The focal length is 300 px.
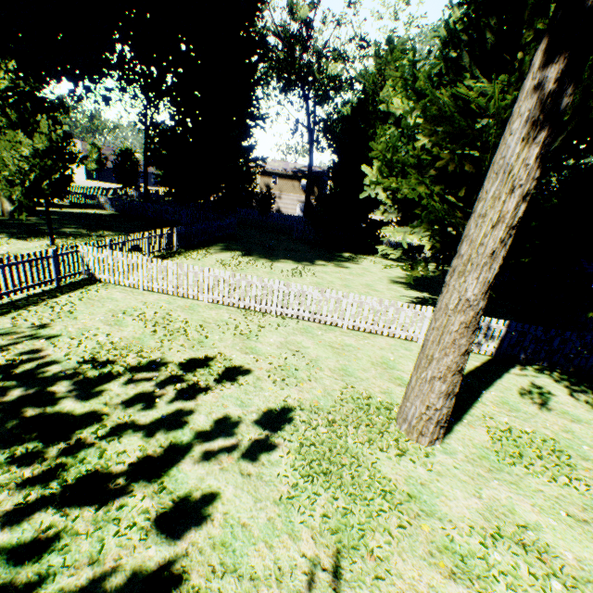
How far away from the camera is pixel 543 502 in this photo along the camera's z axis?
15.8 feet

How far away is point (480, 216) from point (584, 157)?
9737 millimetres

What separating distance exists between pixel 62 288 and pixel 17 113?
8311 mm

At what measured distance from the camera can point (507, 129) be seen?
14.1 feet

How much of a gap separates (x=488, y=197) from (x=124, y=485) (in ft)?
22.0

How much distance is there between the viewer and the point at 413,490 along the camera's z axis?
4.72m

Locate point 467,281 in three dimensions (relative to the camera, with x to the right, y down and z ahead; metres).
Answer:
(2.73, -0.24, 4.74)

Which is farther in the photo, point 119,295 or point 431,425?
point 119,295

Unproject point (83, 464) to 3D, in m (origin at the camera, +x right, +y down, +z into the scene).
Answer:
(-3.15, 2.49, 4.39)

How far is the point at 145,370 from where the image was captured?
6.66m

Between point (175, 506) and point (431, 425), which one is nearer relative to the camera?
point (175, 506)

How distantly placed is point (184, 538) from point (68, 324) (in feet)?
22.5

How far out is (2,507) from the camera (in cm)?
373

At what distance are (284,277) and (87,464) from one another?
11.5m

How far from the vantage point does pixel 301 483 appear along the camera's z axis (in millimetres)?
4582

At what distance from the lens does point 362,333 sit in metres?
10.0

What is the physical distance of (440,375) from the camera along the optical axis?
5.22 meters

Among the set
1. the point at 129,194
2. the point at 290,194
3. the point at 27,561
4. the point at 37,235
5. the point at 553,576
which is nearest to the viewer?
the point at 27,561

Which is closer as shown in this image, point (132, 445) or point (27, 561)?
point (27, 561)

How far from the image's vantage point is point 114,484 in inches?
165

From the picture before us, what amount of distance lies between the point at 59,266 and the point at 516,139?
42.3 feet

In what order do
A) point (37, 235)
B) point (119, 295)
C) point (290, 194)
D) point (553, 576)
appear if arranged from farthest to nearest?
point (290, 194) > point (37, 235) > point (119, 295) > point (553, 576)

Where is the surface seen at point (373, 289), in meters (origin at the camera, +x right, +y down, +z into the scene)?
(3.96, -0.36, 15.19)
